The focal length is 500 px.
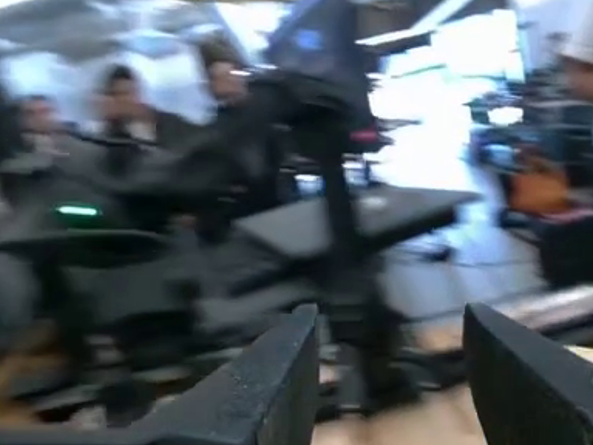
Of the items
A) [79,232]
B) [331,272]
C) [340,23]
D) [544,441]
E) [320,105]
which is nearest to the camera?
[544,441]

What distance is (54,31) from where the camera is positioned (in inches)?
168.59

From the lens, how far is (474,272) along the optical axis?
3168mm

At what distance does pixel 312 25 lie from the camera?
1.131 metres

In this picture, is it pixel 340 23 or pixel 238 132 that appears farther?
pixel 340 23

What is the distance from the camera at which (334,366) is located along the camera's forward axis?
2.462 feet

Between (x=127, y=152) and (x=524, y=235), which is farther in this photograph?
(x=524, y=235)

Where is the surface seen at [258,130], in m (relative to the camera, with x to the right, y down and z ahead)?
(-0.036, -0.090, 0.499)

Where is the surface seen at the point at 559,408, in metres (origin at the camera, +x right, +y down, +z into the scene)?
(0.036, 0.025, 0.064)

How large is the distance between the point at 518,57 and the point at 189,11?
2923mm

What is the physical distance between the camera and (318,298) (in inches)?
38.30

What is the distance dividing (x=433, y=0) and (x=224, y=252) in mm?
4091

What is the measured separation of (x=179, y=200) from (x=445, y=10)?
4799 millimetres

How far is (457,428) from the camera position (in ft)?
1.853

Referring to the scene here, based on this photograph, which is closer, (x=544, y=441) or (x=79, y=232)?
(x=544, y=441)

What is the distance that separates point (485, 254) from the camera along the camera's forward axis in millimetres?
3462

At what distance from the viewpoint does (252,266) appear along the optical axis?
1.153m

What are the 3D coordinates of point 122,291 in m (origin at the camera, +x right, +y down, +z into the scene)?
(-0.116, 0.047, 0.349)

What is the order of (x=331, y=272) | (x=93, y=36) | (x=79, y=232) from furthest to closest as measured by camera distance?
(x=93, y=36) > (x=331, y=272) > (x=79, y=232)

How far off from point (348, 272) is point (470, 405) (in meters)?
0.228

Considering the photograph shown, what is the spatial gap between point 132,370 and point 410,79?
4.713m

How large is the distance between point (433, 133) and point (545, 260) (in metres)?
2.350

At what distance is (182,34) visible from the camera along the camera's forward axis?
4188 mm
